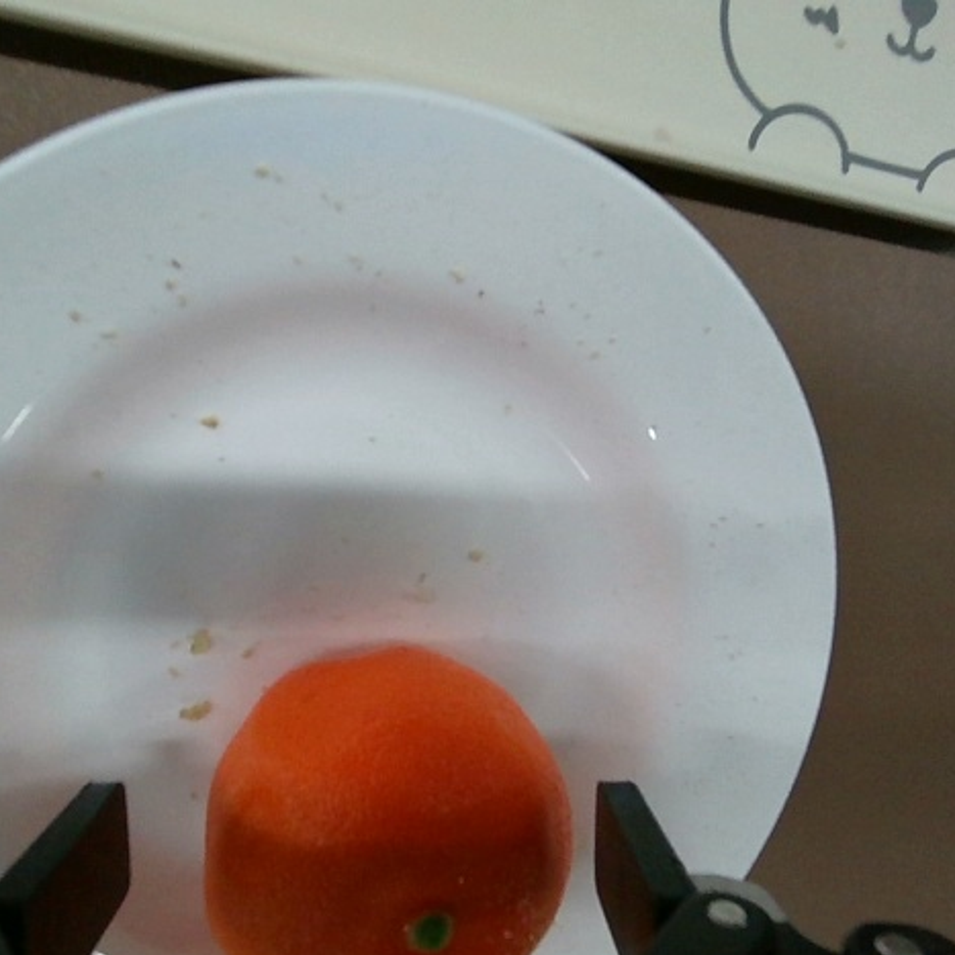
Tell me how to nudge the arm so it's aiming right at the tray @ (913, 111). 5.5 inches to the right / 6.3 inches up.
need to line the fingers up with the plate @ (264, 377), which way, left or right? Left.
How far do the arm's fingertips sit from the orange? 1.1 inches.
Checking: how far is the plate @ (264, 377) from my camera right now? 6.5 inches.
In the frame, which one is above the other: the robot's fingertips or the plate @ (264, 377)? The plate @ (264, 377).
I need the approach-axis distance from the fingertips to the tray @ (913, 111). 2.2 inches.
